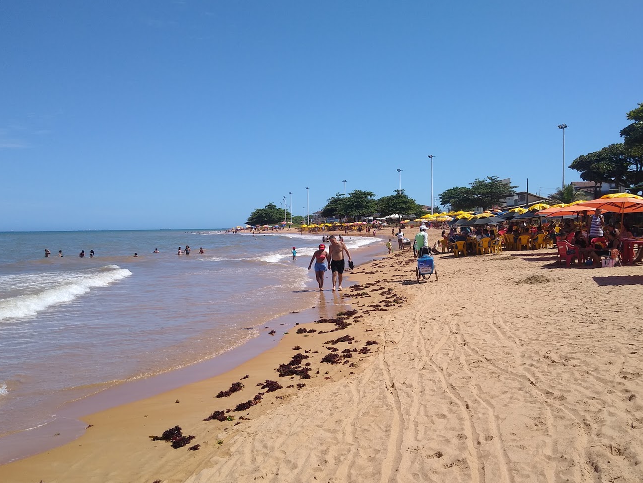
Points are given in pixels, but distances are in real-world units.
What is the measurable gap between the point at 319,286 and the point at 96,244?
64.8 m

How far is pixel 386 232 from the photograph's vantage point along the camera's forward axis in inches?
2740

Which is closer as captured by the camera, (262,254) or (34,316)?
(34,316)

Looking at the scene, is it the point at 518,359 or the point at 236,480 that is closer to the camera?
the point at 236,480

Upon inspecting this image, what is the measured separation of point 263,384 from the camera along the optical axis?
553 centimetres

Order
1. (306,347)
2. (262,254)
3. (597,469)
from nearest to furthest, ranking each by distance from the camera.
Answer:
(597,469)
(306,347)
(262,254)

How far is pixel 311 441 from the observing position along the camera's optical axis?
373 centimetres

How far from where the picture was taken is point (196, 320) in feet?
32.9

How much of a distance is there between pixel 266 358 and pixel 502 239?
1727 cm

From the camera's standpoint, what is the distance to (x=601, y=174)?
50776 millimetres

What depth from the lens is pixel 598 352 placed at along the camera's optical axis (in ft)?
15.7

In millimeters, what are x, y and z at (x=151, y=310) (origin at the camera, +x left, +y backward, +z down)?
(4475, -11387, 1848)

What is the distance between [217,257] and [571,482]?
3368 centimetres

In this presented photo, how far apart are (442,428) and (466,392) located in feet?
2.59

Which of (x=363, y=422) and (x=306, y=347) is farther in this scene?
(x=306, y=347)

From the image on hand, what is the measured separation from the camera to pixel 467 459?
3053 millimetres

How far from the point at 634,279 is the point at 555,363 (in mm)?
6503

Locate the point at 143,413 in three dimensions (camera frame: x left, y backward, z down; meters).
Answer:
(2.10, -5.03, 2.04)

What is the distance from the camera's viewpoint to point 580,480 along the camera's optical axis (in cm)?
262

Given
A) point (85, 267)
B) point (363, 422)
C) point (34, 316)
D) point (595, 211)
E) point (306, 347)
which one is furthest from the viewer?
point (85, 267)

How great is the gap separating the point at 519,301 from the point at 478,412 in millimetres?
5207

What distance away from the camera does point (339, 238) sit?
12751 millimetres

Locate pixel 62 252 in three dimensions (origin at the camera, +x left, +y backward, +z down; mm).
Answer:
(25068, -42335, 1184)
